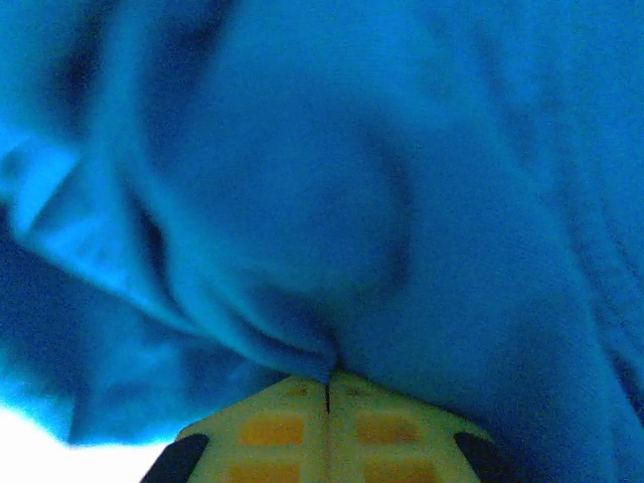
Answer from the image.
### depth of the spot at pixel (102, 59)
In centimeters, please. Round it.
The camera is 9 centimeters from the spot at pixel (102, 59).

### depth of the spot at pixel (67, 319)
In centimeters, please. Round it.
The camera is 10 centimeters from the spot at pixel (67, 319).

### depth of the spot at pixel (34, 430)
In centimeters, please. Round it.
The camera is 10 centimeters from the spot at pixel (34, 430).

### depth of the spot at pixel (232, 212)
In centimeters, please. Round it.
The camera is 9 centimeters from the spot at pixel (232, 212).

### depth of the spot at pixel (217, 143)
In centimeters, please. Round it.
The camera is 9 centimeters from the spot at pixel (217, 143).

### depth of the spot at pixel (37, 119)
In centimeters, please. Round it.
The camera is 9 centimeters from the spot at pixel (37, 119).

